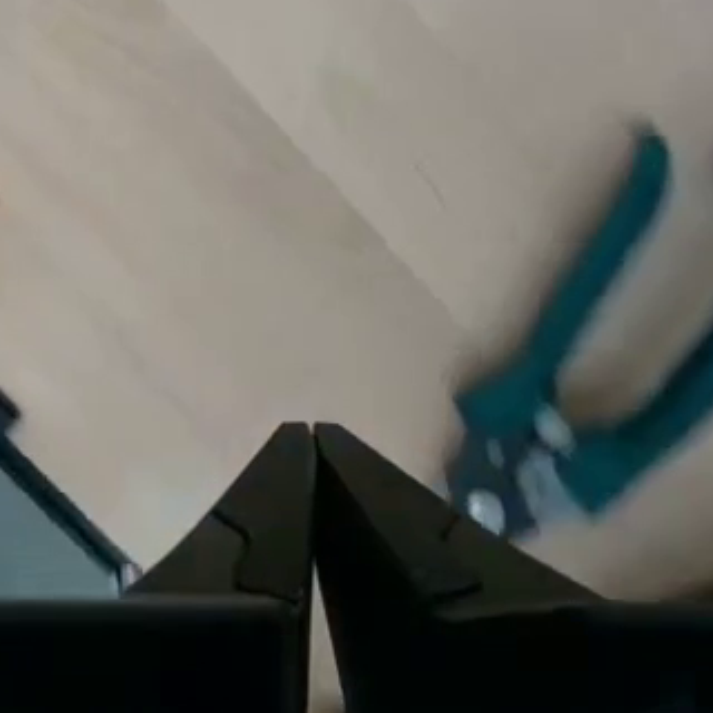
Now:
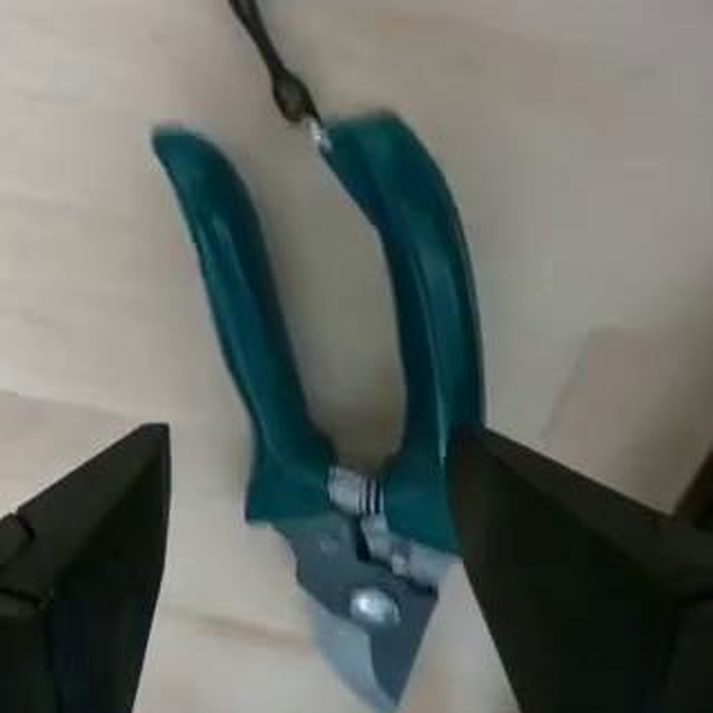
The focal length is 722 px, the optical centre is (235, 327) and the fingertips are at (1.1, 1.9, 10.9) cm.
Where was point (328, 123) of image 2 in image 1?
out of view
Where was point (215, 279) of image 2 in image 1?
[585, 246]
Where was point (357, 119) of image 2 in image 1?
out of view
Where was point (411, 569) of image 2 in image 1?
[537, 504]
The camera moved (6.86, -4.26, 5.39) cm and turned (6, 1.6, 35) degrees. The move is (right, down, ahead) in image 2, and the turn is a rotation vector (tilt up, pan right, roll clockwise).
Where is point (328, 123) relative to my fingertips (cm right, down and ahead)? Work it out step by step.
Match in image 1: out of view, so can't triangulate
Depth ≈ 13.0 cm
Right of the camera = (x - centre x) × depth / focal length = (328 - 235) × 13.0 / 722 = 1.7 cm
Down from the camera = (y - centre y) × depth / focal length = (123 - 327) × 13.0 / 722 = -3.7 cm
From the fingertips = (right, down, depth) - fingertips = (1.7, -3.7, 13.0) - (1.1, 1.9, 10.9) = (0.6, -5.6, 2.1) cm
Would the fingertips close on that exact spot? no
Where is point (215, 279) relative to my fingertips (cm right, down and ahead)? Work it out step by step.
Match in image 1: (585, 246)
Lens distortion: small
Without the rotation = (585, 246) rotated by (-6, -1.6, -35) degrees = (471, 144)
Shift in x = 471 - 215 = 256 px
Pixels from centre = 471 - 235 = 236 px
Depth = (focal length × move right - pixels from centre × move ahead) / shift = (722 × 6.86 - 236 × 5.39) / 256 = (4952.92 - 1272.04) / 256 = 3680.88 / 256 = 14.4 cm
Right of the camera = (x - centre x) × depth / focal length = (215 - 235) × 14.4 / 722 = -0.4 cm
Down from the camera = (y - centre y) × depth / focal length = (279 - 327) × 14.4 / 722 = -1.0 cm
From the fingertips = (right, down, depth) - fingertips = (-0.4, -1.0, 14.4) - (1.1, 1.9, 10.9) = (-1.5, -2.9, 3.5) cm
Would the fingertips close on that exact spot? no
